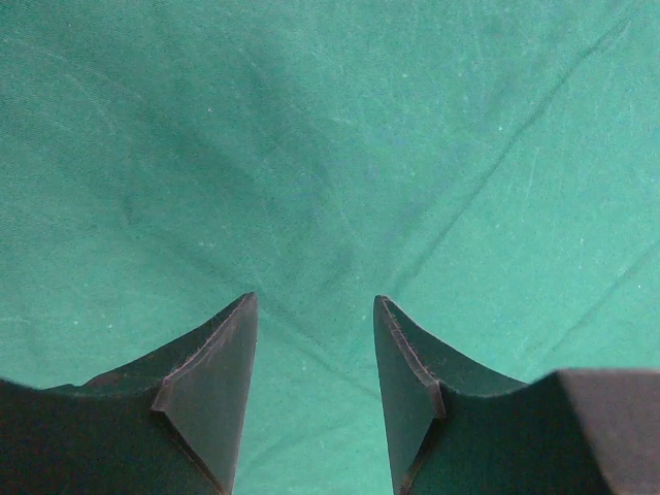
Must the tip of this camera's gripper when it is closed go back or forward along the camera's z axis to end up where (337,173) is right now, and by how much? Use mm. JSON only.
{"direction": "forward", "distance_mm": 50}

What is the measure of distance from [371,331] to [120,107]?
0.559 ft

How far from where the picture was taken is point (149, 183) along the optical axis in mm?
178

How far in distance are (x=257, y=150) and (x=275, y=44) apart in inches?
1.78

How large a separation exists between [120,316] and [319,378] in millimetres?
115

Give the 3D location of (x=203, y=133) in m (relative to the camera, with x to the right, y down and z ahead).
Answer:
(-0.057, -0.052, 0.177)

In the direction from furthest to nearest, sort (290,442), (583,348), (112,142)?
(583,348) > (290,442) > (112,142)

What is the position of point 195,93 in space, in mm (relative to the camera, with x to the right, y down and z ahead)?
(-59, -67, 170)

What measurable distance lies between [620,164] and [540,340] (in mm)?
125

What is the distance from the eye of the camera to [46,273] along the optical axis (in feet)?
0.590

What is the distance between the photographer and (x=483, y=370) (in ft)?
0.261

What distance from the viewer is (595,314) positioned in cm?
28.5

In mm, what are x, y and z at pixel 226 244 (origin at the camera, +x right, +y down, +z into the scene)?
(-52, -4, 197)

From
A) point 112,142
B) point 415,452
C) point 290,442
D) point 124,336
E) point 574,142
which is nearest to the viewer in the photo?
point 415,452

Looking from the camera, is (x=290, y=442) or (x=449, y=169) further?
(x=290, y=442)

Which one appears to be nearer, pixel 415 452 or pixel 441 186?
pixel 415 452

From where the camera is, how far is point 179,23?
0.524ft

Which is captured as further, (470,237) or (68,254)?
(470,237)

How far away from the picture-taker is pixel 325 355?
237 mm

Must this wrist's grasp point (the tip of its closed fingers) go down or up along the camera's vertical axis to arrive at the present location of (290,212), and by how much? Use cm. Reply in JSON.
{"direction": "up", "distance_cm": 3.8}

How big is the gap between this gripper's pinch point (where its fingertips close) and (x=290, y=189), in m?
0.070

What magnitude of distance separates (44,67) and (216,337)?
134 millimetres

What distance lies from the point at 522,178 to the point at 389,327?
163mm

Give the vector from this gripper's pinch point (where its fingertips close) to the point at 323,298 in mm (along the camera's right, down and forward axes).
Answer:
(1, 6, 74)

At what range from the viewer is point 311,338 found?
0.755ft

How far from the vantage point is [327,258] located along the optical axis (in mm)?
214

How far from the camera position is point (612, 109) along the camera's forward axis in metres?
0.228
